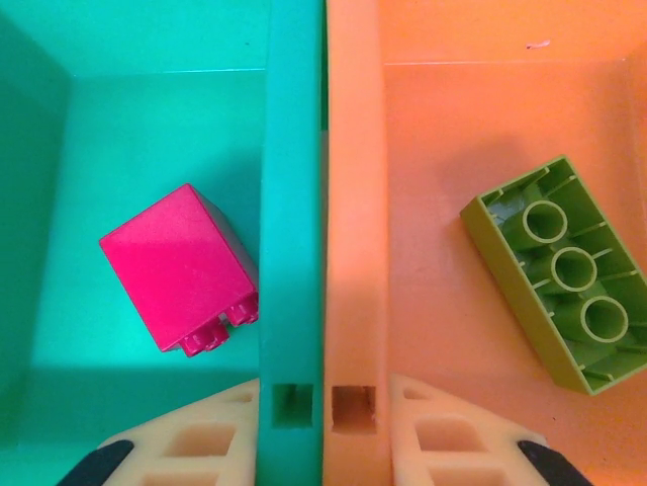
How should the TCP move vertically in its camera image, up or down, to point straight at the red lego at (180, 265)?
Direction: up.
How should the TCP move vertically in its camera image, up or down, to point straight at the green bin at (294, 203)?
Direction: up.
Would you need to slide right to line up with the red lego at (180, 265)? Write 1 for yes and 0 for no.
0
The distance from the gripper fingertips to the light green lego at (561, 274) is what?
Around 0.089m, I'd say.
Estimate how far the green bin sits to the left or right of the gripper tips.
Estimate: 0.005m left.
